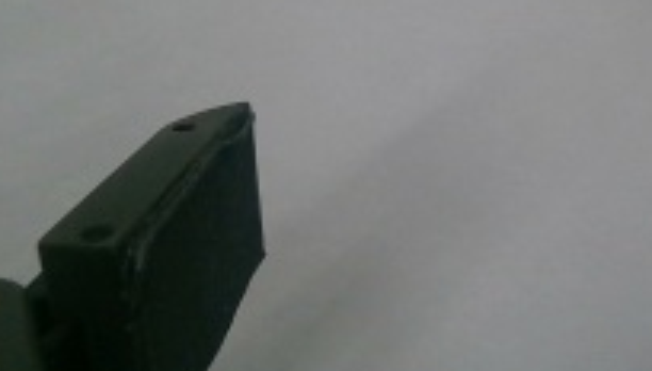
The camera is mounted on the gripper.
> Tell me the distance from the viewpoint to the spot at (x=289, y=75). Answer in a sentence.
From the viewpoint of this photo, the spot at (x=289, y=75) is 17.5cm away.
> What distance separates the spot at (x=279, y=84) from the camera? Answer in a sentence.
The camera sees the spot at (x=279, y=84) at a depth of 17.4cm.
> Which object, the spot at (x=353, y=78) or the spot at (x=231, y=187), has more distance to the camera? Answer in a sentence.
Of the spot at (x=353, y=78) and the spot at (x=231, y=187), the more remote from the camera is the spot at (x=353, y=78).
> how far away is the spot at (x=356, y=129) from the camera in this shot
Answer in a sentence.
From where the picture was taken, the spot at (x=356, y=129) is about 17.2cm away.
> If I'm looking through this camera, how far away is the spot at (x=410, y=302)? Answer in a sentence.
The spot at (x=410, y=302) sits 15.8cm from the camera.
> What's the 3D distance the spot at (x=410, y=302) to the spot at (x=145, y=59)? Answer in a sentence.
Between the spot at (x=410, y=302) and the spot at (x=145, y=59), the distance is 8.4cm.
> I want to know how far the spot at (x=289, y=75) is from the spot at (x=353, y=78). Answer in a sentence.
The 3D distance between the spot at (x=289, y=75) and the spot at (x=353, y=78) comes to 1.6cm.
